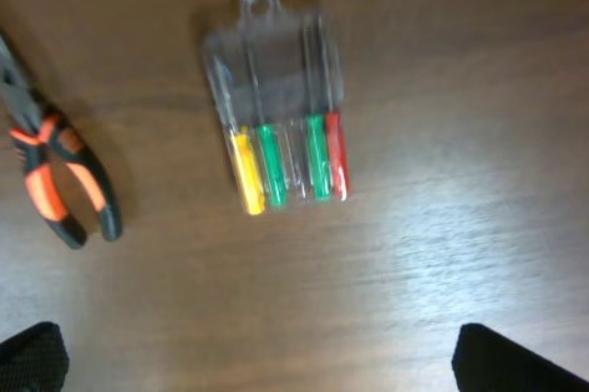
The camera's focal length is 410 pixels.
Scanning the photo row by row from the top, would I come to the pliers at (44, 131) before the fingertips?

Yes

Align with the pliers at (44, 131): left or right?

Left

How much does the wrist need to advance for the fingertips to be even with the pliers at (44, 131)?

17.0 cm

